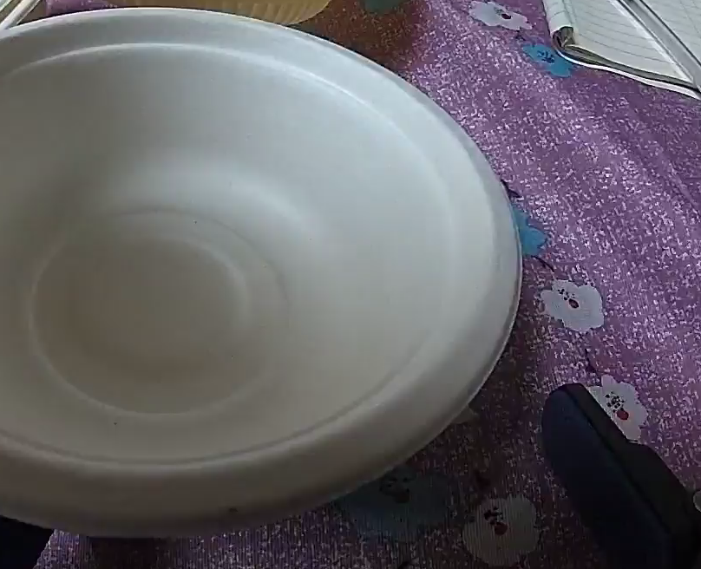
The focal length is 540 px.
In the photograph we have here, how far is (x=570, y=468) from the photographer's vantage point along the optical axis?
0.313 feet

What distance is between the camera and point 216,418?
0.344 feet

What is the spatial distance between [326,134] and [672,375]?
0.110 m

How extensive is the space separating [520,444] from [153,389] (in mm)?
83

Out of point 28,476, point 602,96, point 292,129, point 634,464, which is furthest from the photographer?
point 602,96

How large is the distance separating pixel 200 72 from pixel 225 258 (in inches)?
1.85

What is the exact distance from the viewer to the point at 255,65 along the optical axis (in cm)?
12.1

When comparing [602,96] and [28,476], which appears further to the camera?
[602,96]

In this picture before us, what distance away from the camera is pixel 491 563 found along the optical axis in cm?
10.0

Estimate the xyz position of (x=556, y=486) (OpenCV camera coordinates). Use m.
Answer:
(0.047, 0.046, 0.109)

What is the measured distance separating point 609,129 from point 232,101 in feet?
0.424

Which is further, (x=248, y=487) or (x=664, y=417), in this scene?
(x=664, y=417)

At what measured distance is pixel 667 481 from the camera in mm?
73

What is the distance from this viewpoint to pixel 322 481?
0.219ft

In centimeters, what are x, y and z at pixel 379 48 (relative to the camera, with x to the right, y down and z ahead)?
(1.1, -8.6, 18.2)

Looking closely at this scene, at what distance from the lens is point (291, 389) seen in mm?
109

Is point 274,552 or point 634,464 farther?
point 274,552

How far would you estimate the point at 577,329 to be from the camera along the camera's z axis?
12.9 centimetres

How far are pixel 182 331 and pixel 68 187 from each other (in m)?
0.048

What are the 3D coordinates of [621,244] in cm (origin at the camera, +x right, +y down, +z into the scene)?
(7.9, -1.0, 14.1)

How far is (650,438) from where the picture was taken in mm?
113

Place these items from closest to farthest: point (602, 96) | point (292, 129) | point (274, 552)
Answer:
point (274, 552)
point (292, 129)
point (602, 96)
